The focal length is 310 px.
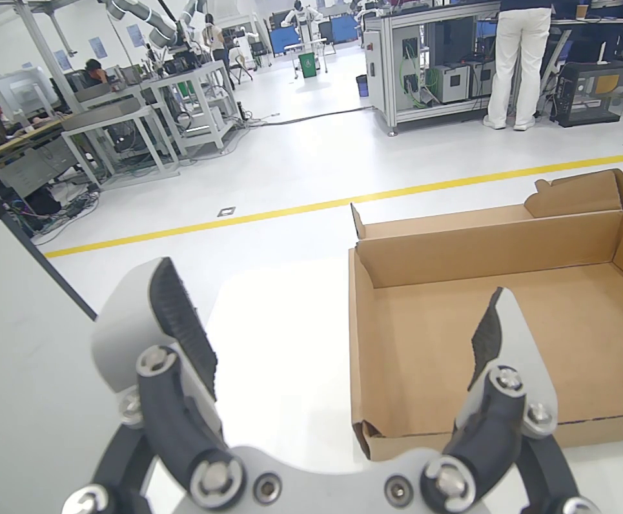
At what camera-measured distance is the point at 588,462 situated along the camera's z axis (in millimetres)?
194

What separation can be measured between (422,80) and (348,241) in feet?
6.834

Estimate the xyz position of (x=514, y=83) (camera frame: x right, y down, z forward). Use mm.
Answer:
(1681, -1450, 2451)

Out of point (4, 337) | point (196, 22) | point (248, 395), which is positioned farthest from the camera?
point (196, 22)

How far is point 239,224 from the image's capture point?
7.227ft

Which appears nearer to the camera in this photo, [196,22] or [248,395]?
[248,395]

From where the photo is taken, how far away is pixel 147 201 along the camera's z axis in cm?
292.3

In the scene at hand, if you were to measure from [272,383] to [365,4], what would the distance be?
4.573 meters

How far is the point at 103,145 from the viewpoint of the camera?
144.77 inches

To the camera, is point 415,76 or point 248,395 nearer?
point 248,395

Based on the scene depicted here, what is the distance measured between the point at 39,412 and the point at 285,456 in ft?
1.230

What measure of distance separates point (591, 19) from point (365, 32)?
182.7cm

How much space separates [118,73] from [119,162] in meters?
0.988

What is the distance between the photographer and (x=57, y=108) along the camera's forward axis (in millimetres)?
3429

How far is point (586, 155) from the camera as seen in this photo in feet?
6.530

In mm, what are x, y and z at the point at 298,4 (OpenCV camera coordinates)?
(-237, -4506, 5558)

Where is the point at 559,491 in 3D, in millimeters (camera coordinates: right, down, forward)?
(55, 52, 58)

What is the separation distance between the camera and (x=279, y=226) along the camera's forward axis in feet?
6.804

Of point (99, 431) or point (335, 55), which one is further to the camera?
point (335, 55)

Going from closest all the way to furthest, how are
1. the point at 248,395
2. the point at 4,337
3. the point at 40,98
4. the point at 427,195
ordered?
the point at 248,395 → the point at 4,337 → the point at 427,195 → the point at 40,98

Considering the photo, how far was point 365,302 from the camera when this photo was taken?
32.2cm

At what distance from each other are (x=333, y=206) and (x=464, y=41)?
211.1cm

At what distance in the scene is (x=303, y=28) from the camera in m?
5.919
